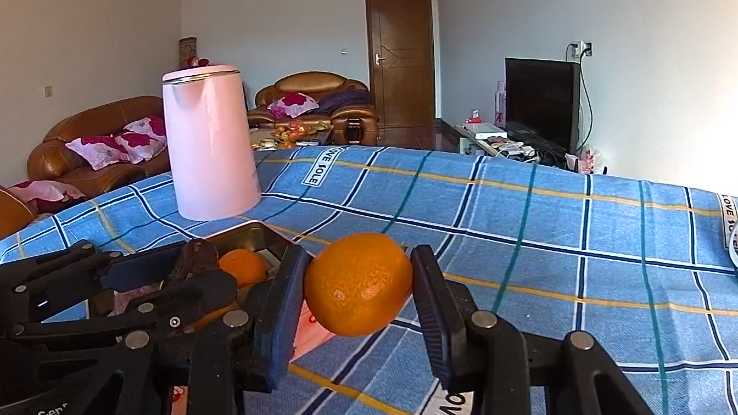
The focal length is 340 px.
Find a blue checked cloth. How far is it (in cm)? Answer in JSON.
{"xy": [621, 260], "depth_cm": 27.0}
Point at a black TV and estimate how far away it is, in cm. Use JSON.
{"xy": [542, 89], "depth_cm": 156.5}
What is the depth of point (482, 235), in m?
0.356
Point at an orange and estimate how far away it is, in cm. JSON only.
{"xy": [356, 285], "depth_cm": 10.2}
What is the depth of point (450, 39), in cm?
374.3
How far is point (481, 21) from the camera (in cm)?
269.8
